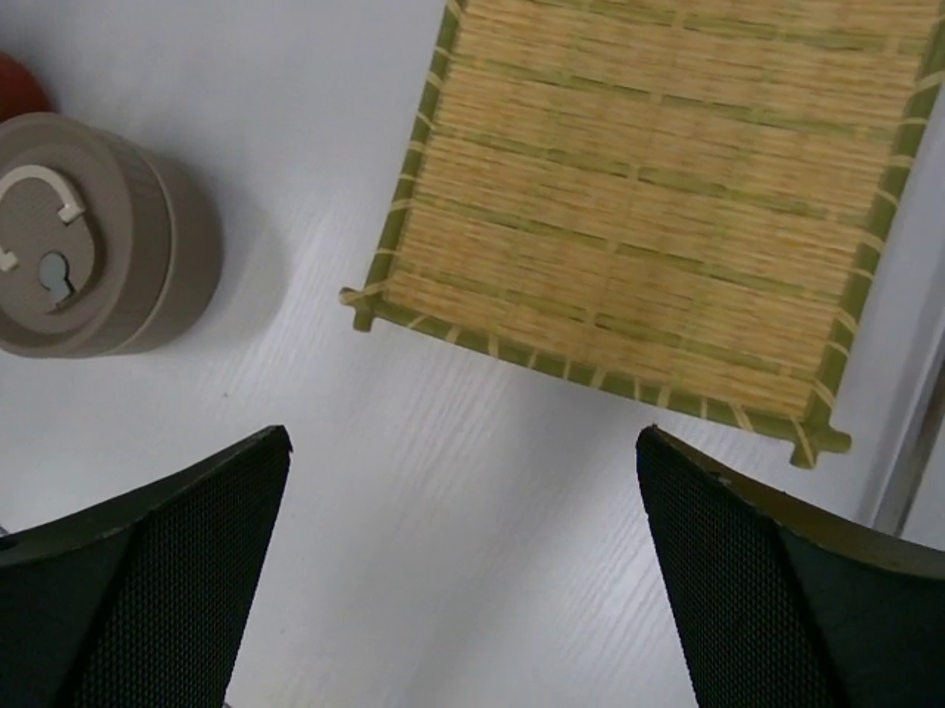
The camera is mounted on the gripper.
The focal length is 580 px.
How much does the wrist need to advance for the fingertips to be even with the red container at column 21, row 92, in centimeters?
About 24.2cm.
How much does the wrist need to advance for the fingertips to be even with the beige container at column 110, row 235, in centimeters?
About 13.4cm.
The beige container at column 110, row 235, left or right of the fingertips, and how much, in centimeters?
Roughly 16.3cm left.
Where does the red container at column 21, row 92 sit, left or right, with respect to the gripper?
Hmm, left.
